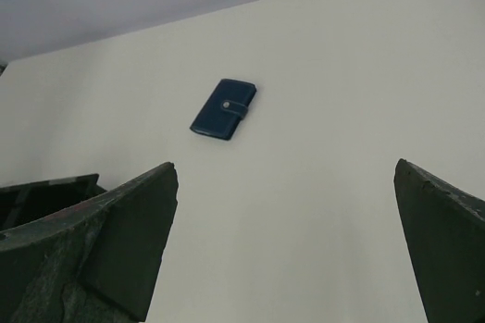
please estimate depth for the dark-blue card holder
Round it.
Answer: about 0.57 m
